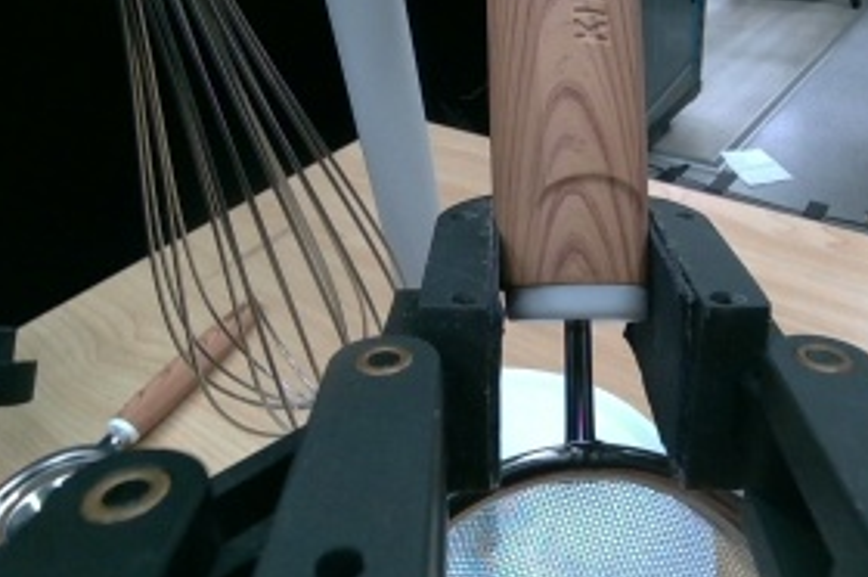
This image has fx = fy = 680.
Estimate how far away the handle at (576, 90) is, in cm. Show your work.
True size ≈ 2.2 cm
Opposite edges: (490, 93), (642, 89)
Apparent size = √((642 - 490)² + (93 - 89)²) = 152 px
Distance from the camera = focal length × true size / apparent size = 680 × 2.2 / 152 = 9.8 cm
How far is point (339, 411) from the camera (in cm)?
6.4
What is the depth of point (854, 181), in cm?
173.7
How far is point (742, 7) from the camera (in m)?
2.96
